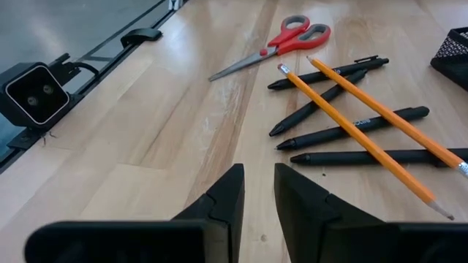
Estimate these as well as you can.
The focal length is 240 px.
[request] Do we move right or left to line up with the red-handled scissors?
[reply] right
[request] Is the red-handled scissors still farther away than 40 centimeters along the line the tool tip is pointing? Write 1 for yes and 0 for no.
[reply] 0
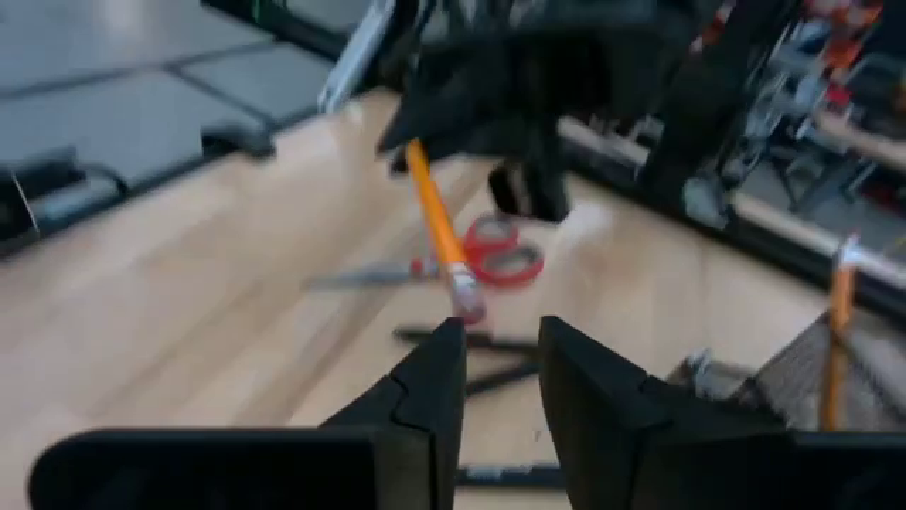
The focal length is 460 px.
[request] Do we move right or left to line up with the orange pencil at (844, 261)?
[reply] right
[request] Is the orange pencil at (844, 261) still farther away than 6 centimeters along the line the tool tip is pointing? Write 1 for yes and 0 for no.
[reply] 1
